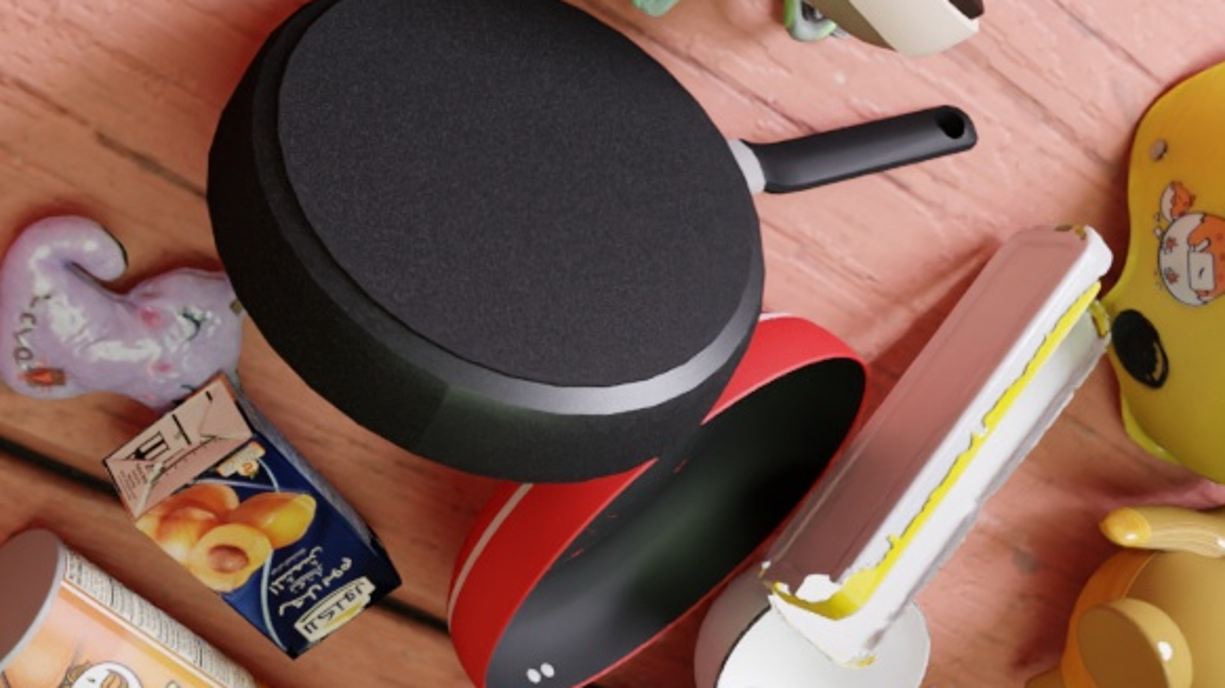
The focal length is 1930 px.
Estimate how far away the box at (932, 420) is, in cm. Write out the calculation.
Opposite edges: (1100, 239), (795, 632)
True size ~ 21.8 cm
Size in pixels = sqrt((1100 - 795)**2 + (632 - 239)**2) = 497 px
Distance from the camera = focal length * true size / size in pixels = 1930 * 21.8 / 497 = 84.7 cm
